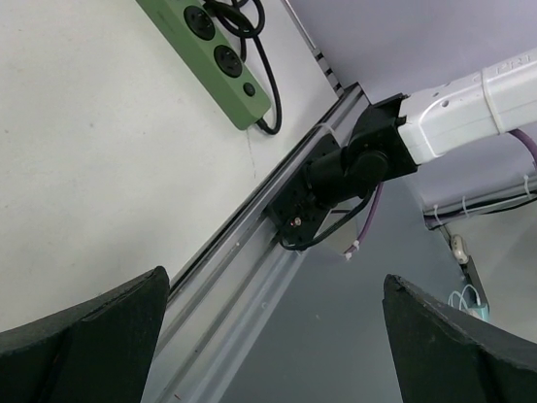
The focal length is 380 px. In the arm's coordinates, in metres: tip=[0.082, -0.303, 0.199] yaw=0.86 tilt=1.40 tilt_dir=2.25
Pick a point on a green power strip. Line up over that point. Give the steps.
Green power strip: at (182, 19)
Spot straight below the gripper: (87, 335)
Error right in the image ~ 0.004 m
Error up in the image ~ 0.300 m
Image right, in the arm's axes = (cos(yaw), sin(yaw)) = (cos(0.86), sin(0.86)) = (0.652, 0.758)
Image up, in the arm's axes = (-sin(yaw), cos(yaw)) = (-0.758, 0.652)
Move = error right * image right + error up * image up = 0.004 * (0.652, 0.758) + 0.300 * (-0.758, 0.652) = (-0.225, 0.199) m
Target = tip + move = (0.082, -0.303) + (-0.225, 0.199) = (-0.143, -0.104) m
Length of the move = sqrt((-0.225)**2 + 0.199**2) = 0.300 m
Lined up to begin with (within 0.02 m)? 0.300 >= 0.02, so no
